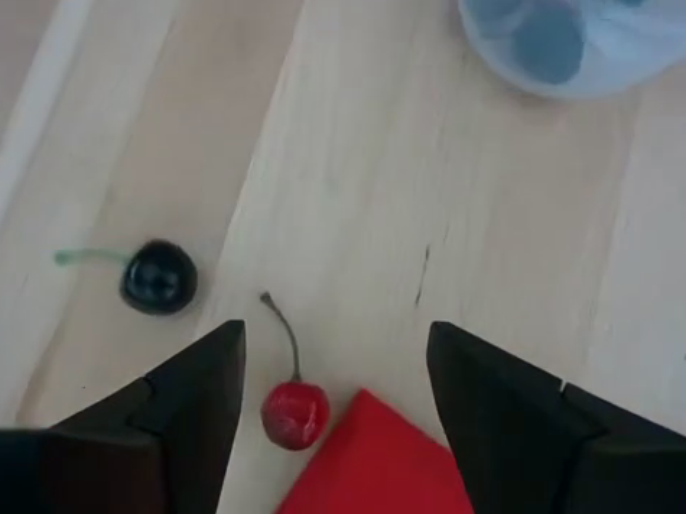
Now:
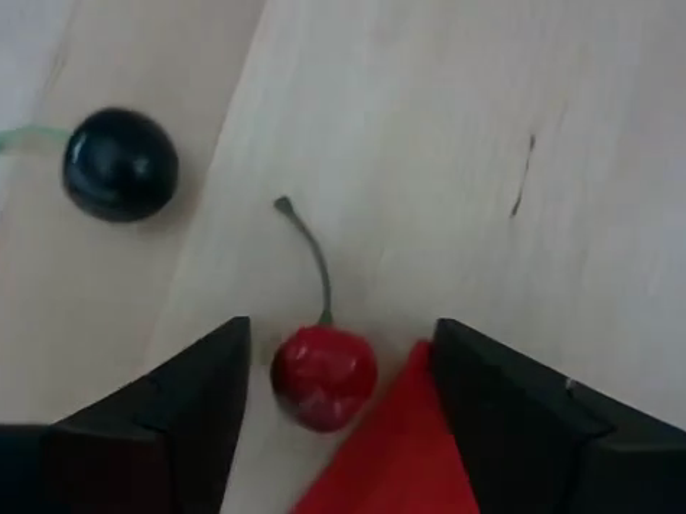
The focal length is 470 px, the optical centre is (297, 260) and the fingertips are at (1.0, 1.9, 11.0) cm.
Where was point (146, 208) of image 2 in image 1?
[175, 306]
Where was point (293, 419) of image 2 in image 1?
[275, 443]
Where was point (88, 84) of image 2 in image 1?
[130, 215]
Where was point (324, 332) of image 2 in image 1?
[295, 386]
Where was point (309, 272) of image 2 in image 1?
[284, 344]
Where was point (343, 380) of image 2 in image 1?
[307, 416]
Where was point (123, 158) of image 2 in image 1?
[160, 274]
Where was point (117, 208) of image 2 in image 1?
[156, 307]
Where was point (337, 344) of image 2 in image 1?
[303, 393]
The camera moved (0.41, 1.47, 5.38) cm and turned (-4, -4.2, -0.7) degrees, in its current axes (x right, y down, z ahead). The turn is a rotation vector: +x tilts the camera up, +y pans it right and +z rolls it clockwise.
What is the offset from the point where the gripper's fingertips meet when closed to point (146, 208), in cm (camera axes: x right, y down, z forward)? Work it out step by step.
In image 1: (175, 306)
Lens distortion: small
Without the rotation = (175, 306) rotated by (4, 4.2, 0.7) degrees = (211, 271)
Parallax in x = 211 - 146 = 65 px
Pixels from centre = 211 - 297 = -86 px
Depth = (focal length * move right - pixels from centre * move ahead) / parallax = (470 * 0.41 - (-86) * 5.38) / 65 = (192.7 - (-462.68)) / 65 = 655.38 / 65 = 10.1 cm
Right of the camera = (x - centre x) * depth / focal length = (146 - 297) * 10.1 / 470 = -3.2 cm
Down from the camera = (y - centre y) * depth / focal length = (208 - 260) * 10.1 / 470 = -1.1 cm
From the fingertips = (right, down, depth) - fingertips = (-3.2, -1.1, 10.1) - (1.0, 1.9, 11.0) = (-4.2, -3.0, -0.9) cm
Between the fingers? no
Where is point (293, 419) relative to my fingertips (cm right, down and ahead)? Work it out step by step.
In image 1: (275, 443)
Lens distortion: small
Without the rotation = (275, 443) rotated by (4, 4.2, 0.7) degrees = (308, 406)
Parallax in x = 308 - 293 = 15 px
Pixels from centre = 308 - 297 = 11 px
Depth = (focal length * move right - pixels from centre * move ahead) / parallax = (470 * 0.41 - 11 * 5.38) / 15 = (192.7 - 59.18) / 15 = 133.52 / 15 = 8.9 cm
Right of the camera = (x - centre x) * depth / focal length = (293 - 297) * 8.9 / 470 = -0.1 cm
Down from the camera = (y - centre y) * depth / focal length = (419 - 260) * 8.9 / 470 = 3.0 cm
From the fingertips = (right, down, depth) - fingertips = (-0.1, 3.0, 8.9) - (1.0, 1.9, 11.0) = (-1.1, 1.1, -2.1) cm
Between the fingers? yes
